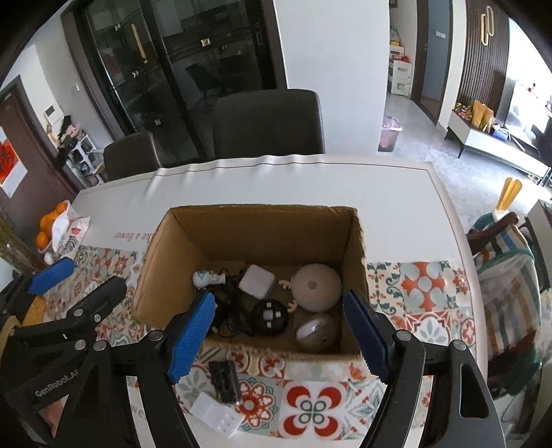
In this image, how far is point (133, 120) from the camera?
4.428ft

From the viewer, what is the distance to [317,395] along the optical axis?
23.3 cm

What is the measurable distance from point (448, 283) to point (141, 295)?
0.460 metres

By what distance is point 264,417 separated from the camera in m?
0.222

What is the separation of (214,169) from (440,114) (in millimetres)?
2669

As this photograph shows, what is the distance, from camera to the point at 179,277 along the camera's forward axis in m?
0.271

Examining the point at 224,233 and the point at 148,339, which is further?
the point at 224,233

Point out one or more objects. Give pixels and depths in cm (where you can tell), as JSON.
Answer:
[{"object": "cardboard box", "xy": [355, 241]}, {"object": "silver mouse", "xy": [316, 333], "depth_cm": 25.4}]

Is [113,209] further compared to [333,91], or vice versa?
[333,91]

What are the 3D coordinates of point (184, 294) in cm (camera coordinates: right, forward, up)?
(-13.9, 28.2, -8.3)

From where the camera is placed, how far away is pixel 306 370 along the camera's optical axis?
0.256m

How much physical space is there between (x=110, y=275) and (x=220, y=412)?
40.1 cm

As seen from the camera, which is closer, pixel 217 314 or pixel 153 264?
pixel 153 264

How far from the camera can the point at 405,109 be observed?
206.6 cm

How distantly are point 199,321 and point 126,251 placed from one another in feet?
1.539

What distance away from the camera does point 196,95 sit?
1.160m

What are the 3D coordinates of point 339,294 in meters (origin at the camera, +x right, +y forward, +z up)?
(0.082, 0.277, -0.078)

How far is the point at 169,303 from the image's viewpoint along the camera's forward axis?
245mm
